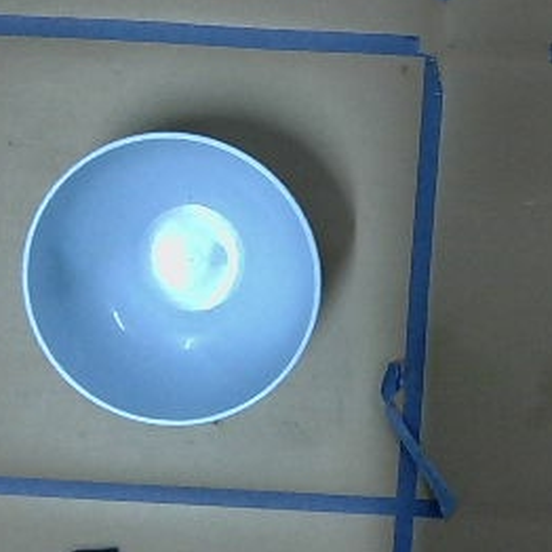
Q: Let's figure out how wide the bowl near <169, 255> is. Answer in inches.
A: The bowl near <169, 255> measures 5.3 in across.
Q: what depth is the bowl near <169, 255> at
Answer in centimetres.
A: The camera sees the bowl near <169, 255> at a depth of 48.8 cm.
